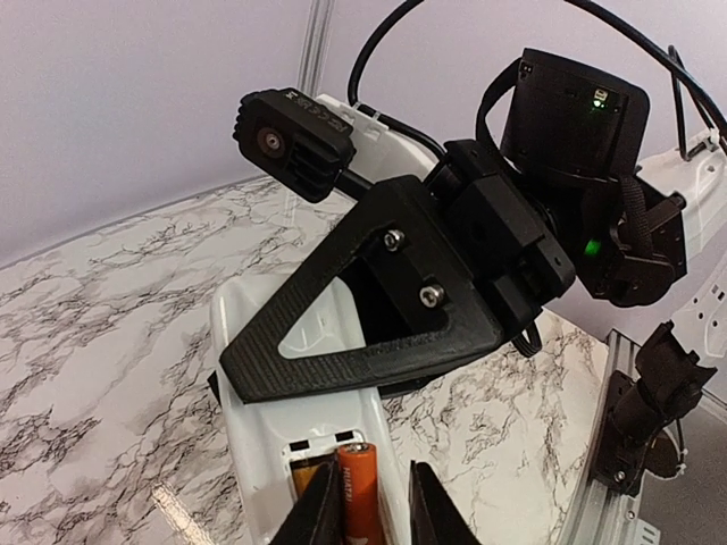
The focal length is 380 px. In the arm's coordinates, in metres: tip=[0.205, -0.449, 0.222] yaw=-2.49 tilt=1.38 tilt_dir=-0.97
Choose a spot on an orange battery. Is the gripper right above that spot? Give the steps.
Orange battery: at (357, 457)
Where the gripper would land: (374, 479)
Gap right in the image ≈ -0.006 m
Gap up in the image ≈ 0.003 m
Image right, in the arm's axes = (cos(yaw), sin(yaw)) = (cos(-2.49), sin(-2.49)) = (-0.795, -0.606)
Image up, in the arm's axes = (-sin(yaw), cos(yaw)) = (0.606, -0.795)
Move = gap right * image right + gap up * image up = -0.006 * (-0.795, -0.606) + 0.003 * (0.606, -0.795) = (0.007, 0.001) m
New position = tip + move = (0.205, -0.449) + (0.007, 0.001) = (0.212, -0.448) m
Distance to move = sqrt(0.007^2 + 0.001^2) = 0.007 m
Lined up (within 0.02 m)? 0.007 < 0.02, so yes
